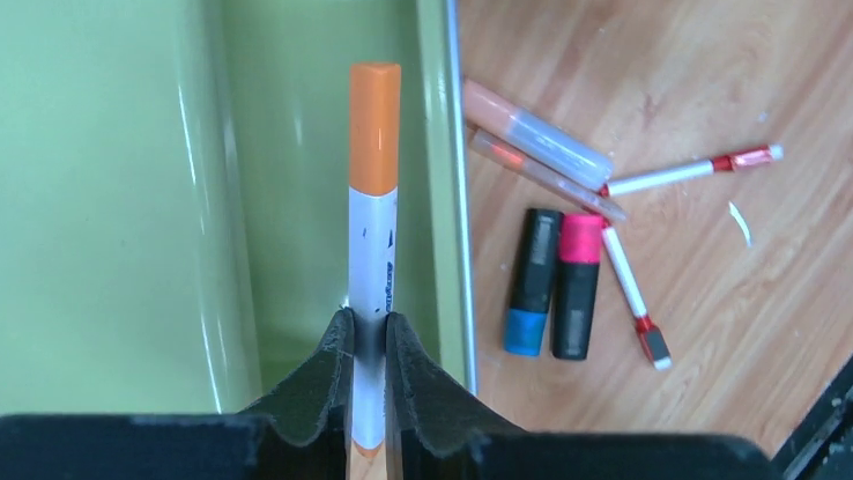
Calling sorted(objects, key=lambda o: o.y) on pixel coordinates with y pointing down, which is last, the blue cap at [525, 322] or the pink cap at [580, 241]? the blue cap
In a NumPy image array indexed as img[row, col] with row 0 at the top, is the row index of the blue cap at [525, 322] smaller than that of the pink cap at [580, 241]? no
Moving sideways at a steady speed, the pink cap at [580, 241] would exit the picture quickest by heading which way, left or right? right
